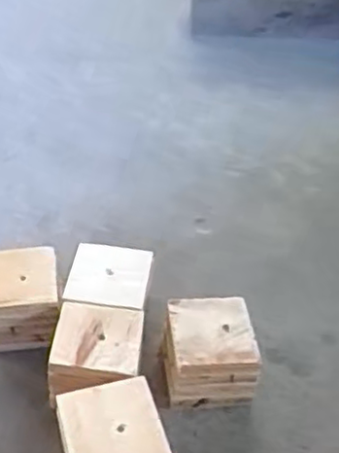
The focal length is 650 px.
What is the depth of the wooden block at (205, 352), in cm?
74.5
